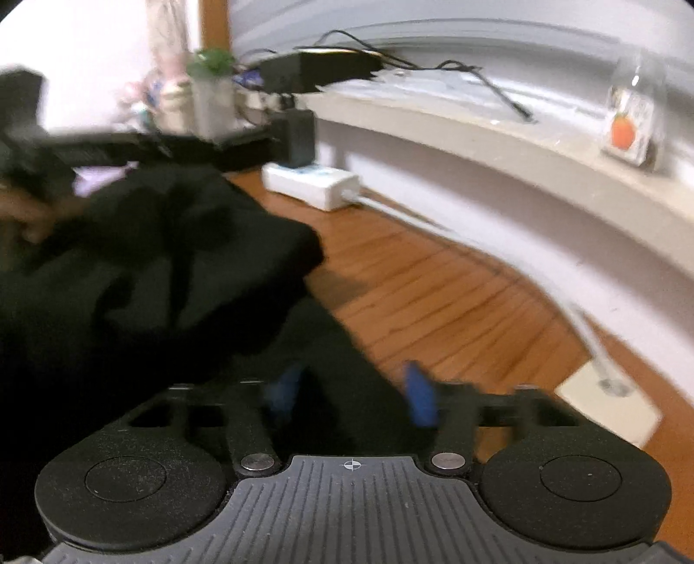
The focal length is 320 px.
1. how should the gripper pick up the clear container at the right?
gently, around its sides
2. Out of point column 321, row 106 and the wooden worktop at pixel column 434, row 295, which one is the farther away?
point column 321, row 106
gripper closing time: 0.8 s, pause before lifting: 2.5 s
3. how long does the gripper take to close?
the gripper takes 0.8 s to close.
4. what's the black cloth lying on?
the black cloth is lying on a brown wooden surface.
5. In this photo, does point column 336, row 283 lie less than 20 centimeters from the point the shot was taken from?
no
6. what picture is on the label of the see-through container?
an orange, round fruit
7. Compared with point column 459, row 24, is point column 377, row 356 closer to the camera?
yes
